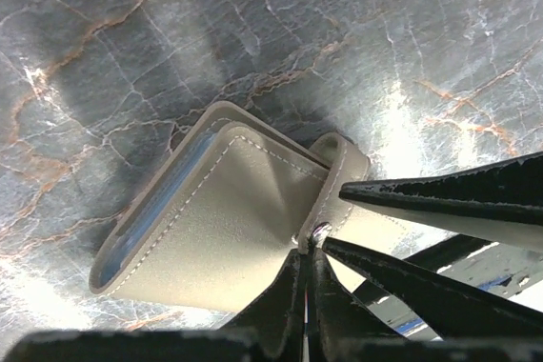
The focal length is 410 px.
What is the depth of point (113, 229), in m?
0.14
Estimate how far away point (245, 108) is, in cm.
12.5
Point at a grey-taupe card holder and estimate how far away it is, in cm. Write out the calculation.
Pixel: (236, 199)
Opposite edges: (96, 257), (362, 154)
Size in pixels = sqrt((362 - 96)^2 + (257 - 154)^2) = 285 px
Actual size: about 9.2 cm
Depth = focal length * actual size / size in pixels = 410 * 9.2 / 285 = 13.2 cm
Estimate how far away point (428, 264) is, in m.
0.26
